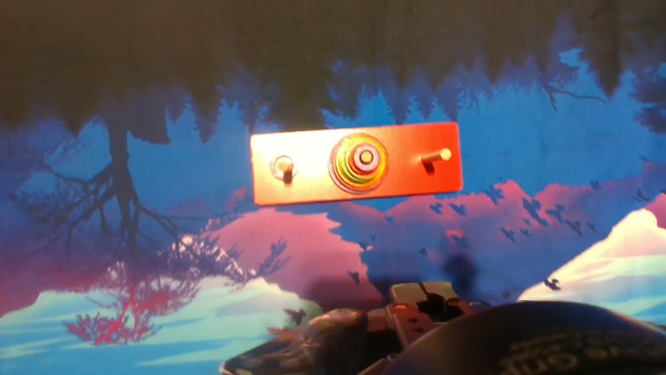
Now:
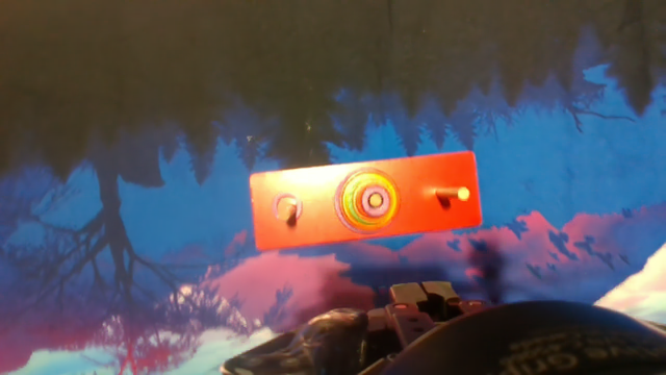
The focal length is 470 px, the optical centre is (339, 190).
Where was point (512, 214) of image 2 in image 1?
[490, 181]
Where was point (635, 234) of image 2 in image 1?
[601, 205]
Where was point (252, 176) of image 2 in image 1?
[252, 137]
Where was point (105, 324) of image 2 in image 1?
[110, 269]
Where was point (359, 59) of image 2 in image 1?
[355, 34]
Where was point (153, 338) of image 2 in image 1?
[154, 283]
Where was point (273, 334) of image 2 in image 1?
[266, 284]
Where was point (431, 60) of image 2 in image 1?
[421, 38]
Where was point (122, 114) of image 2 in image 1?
[133, 74]
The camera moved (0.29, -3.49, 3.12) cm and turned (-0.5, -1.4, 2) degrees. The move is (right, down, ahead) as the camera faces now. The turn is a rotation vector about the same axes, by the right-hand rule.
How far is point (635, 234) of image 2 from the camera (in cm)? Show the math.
Match in image 1: (601, 205)
Lens distortion: small
With the camera's turn undone = (601, 205) rotated by (0.5, 1.4, -2) degrees = (617, 192)
Parallax in y = 192 - 234 = -42 px
Pixels from centre = 192 - 190 = 2 px
Depth = (focal length * move down - pixels from centre * move ahead) / parallax = (470 * (-3.49) - 2 * 3.12) / (-42) = (-1640.3 - 6.24) / (-42) = -1646.54 / (-42) = 39.2 cm
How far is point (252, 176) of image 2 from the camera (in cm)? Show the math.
Match in image 1: (252, 137)
Lens distortion: small
With the camera's turn undone = (252, 137) rotated by (0.5, 1.4, -2) degrees = (262, 136)
Parallax in y = 136 - 176 = -40 px
Pixels from centre = 136 - 190 = -54 px
Depth = (focal length * move down - pixels from centre * move ahead) / parallax = (470 * (-3.49) - (-54) * 3.12) / (-40) = (-1640.3 - (-168.48)) / (-40) = -1471.82 / (-40) = 36.8 cm
